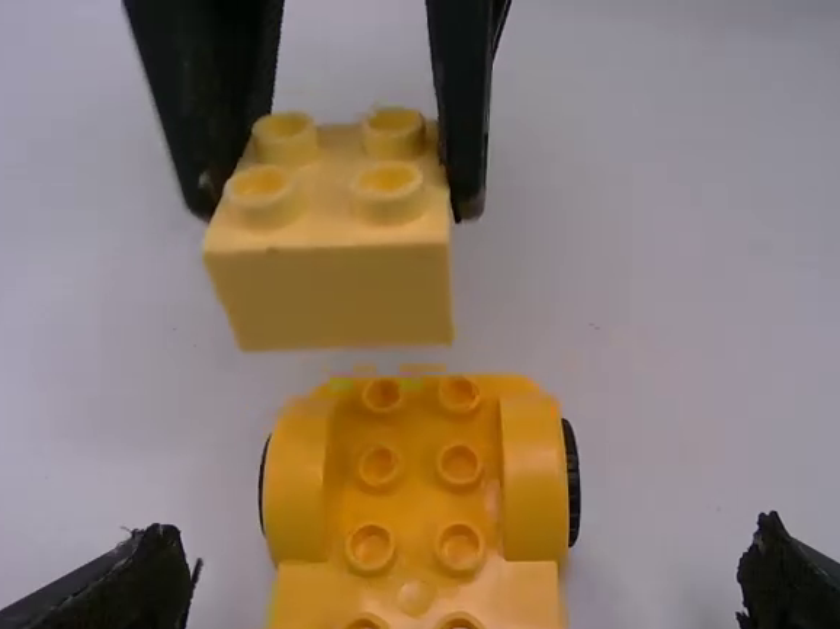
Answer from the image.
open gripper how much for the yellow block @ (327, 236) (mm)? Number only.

31

